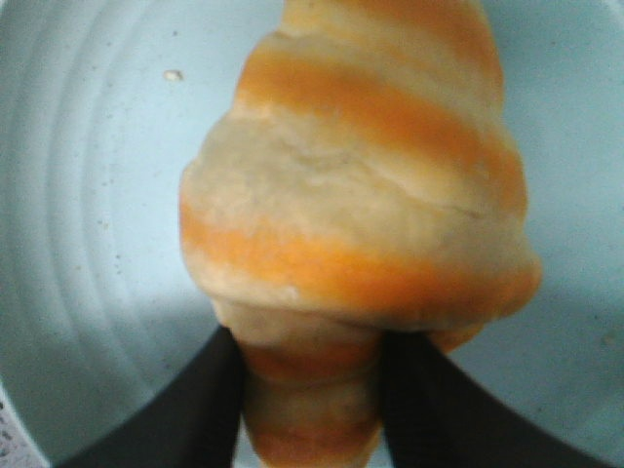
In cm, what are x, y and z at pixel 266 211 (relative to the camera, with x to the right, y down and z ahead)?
(-0.9, -0.2, 8.8)

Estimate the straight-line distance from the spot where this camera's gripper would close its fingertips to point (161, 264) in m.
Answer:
0.051

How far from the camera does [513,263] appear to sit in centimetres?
10.5

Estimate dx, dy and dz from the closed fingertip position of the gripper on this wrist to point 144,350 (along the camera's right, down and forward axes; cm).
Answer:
(-4.7, 0.3, 1.4)

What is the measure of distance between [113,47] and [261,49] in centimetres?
6.0

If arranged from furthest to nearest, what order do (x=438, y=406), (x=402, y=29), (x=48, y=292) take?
(x=48, y=292), (x=402, y=29), (x=438, y=406)

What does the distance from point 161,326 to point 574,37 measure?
0.459 ft

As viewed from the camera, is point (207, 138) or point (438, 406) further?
point (207, 138)

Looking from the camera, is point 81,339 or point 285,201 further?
point 81,339

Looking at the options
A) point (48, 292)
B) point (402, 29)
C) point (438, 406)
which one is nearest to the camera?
point (438, 406)

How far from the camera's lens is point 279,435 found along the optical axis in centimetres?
10.5

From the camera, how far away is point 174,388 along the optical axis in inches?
3.28

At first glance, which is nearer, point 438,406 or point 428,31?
point 438,406

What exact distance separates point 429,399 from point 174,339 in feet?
0.261

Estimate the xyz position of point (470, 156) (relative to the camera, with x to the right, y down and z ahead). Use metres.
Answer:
(0.030, -0.013, 0.094)

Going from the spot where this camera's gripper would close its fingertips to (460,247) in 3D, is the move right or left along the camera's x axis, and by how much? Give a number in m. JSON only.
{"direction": "right", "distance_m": 0.027}

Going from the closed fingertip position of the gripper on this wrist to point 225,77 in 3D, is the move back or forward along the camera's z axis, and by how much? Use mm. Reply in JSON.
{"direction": "forward", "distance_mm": 19}

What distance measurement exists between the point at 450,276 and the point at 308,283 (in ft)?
0.088

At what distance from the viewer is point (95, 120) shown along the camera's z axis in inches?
5.24

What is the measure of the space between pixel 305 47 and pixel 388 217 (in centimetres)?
3.8

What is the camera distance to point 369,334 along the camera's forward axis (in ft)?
0.317

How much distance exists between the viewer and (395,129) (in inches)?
3.50

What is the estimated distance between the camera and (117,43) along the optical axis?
0.133 m

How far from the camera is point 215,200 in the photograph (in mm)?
91

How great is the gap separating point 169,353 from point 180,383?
0.051 metres

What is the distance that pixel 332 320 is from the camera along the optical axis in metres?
0.093

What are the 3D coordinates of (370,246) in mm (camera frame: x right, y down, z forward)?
(10, 4, 85)
